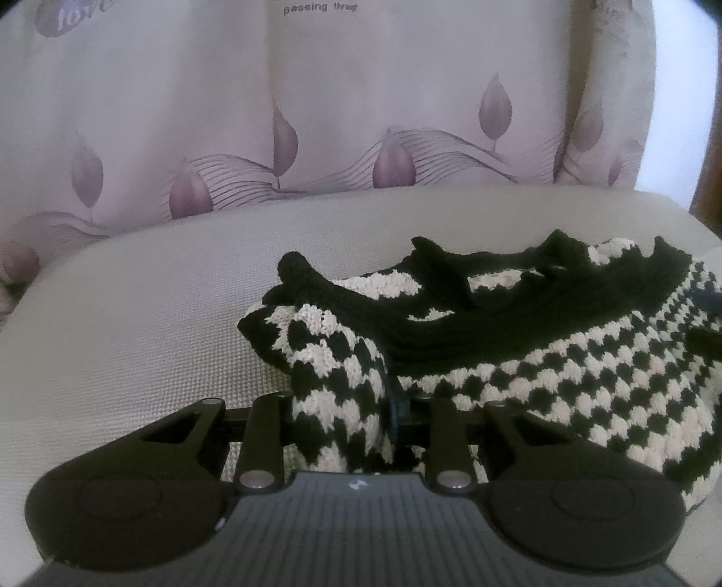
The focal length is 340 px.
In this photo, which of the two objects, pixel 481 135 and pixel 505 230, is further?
pixel 481 135

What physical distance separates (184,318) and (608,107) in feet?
1.92

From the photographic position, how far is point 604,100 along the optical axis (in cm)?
31.0

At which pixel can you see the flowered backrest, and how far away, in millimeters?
(361, 90), 304 millimeters

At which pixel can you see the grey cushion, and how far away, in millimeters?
(158,294), 251 millimeters

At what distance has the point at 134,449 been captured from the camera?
2.32 inches

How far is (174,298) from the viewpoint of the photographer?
24.6 cm

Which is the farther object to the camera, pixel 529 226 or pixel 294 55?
pixel 529 226

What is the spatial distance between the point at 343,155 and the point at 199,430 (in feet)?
1.11

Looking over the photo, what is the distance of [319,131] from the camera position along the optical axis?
323 millimetres

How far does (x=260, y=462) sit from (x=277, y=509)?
0.63 inches

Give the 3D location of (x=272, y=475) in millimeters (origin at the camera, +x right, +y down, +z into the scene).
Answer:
(-18, 36, 61)

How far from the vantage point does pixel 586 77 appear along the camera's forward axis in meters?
0.30

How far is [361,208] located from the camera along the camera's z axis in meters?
0.35

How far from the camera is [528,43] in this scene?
0.28 meters

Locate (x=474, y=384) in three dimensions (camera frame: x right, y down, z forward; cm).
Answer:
(5.3, 3.8, 14.6)

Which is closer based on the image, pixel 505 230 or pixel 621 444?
pixel 621 444

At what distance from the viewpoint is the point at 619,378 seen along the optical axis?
12.7 centimetres

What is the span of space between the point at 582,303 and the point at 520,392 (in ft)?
0.25

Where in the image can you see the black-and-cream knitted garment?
(542, 361)
